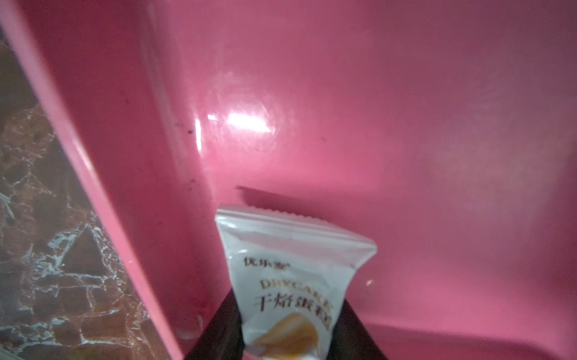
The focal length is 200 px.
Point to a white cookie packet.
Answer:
[290,274]

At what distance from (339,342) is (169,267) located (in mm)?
64

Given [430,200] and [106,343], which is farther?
[106,343]

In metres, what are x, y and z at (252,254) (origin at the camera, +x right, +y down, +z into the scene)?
(-0.010, 0.024, 0.067)

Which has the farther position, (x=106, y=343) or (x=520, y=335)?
(x=106, y=343)

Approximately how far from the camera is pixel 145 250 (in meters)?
0.065

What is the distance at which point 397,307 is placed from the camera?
0.096 meters

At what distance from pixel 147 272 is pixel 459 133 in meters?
0.109

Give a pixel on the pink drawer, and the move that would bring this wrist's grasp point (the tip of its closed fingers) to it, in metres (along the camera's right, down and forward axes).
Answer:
[406,124], offset (0.039, -0.067, -0.030)

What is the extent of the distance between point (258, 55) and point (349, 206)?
0.059 m

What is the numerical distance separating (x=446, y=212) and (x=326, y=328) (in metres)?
0.059

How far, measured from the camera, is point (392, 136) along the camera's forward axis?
6.7 centimetres

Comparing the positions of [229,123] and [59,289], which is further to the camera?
[59,289]

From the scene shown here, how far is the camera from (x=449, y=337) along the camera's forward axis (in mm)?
98

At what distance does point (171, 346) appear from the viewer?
3.13 inches

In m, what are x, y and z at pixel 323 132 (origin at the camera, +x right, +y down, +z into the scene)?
(0.014, -0.014, 0.069)

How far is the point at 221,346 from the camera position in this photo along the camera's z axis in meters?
0.062

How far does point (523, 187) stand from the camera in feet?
0.227

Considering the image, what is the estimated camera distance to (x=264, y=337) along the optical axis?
0.232 feet
